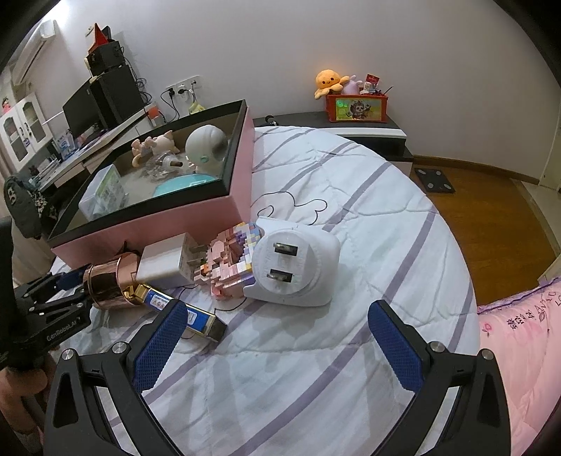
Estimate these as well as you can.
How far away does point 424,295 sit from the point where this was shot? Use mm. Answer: 117
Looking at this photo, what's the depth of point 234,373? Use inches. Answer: 4.4
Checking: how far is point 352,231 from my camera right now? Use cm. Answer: 16.0
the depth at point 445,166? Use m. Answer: 1.249
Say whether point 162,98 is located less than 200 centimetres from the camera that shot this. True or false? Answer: True.
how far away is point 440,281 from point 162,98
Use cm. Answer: 161.1
